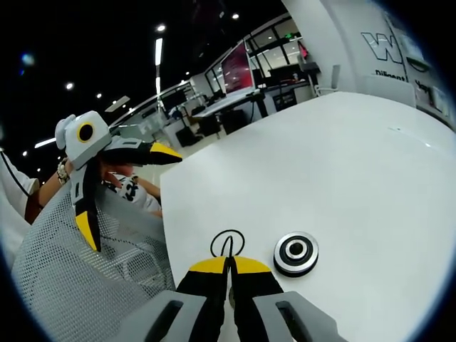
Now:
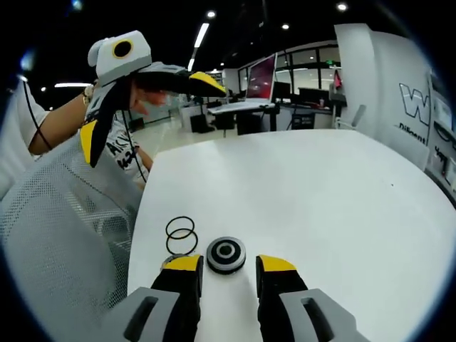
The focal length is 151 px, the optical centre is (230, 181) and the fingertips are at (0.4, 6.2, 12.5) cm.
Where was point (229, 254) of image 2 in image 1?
[300, 253]
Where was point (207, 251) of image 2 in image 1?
[274, 252]
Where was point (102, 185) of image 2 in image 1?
[113, 229]
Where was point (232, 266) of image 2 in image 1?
[304, 267]
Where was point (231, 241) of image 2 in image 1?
[299, 237]
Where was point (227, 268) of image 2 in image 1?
[298, 269]
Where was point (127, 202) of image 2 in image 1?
[145, 235]
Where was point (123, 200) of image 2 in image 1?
[140, 235]
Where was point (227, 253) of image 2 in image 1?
[298, 252]
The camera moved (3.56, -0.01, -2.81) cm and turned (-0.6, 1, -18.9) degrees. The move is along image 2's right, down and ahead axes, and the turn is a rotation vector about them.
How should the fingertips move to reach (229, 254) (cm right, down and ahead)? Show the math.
In image 1: (300, 253)
Lens distortion: too large to triangulate
Estimated depth: about 14.1 cm
Right of the camera: about -0.1 cm
Down from the camera: about 7.4 cm
From the fingertips = (right, down, depth) - fingertips = (-0.1, 7.4, 14.1) - (0.4, 6.2, 12.5) = (-0.5, 1.2, 1.6) cm
If I closed now, would that point be between the fingertips? no
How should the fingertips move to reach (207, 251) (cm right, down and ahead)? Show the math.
In image 1: (274, 252)
Lens distortion: too large to triangulate
Estimated depth: about 14.6 cm
Right of the camera: about -2.4 cm
Down from the camera: about 7.4 cm
From the fingertips = (right, down, depth) - fingertips = (-2.4, 7.4, 14.6) - (0.4, 6.2, 12.5) = (-2.8, 1.2, 2.1) cm
If I closed now, would that point be between the fingertips? no
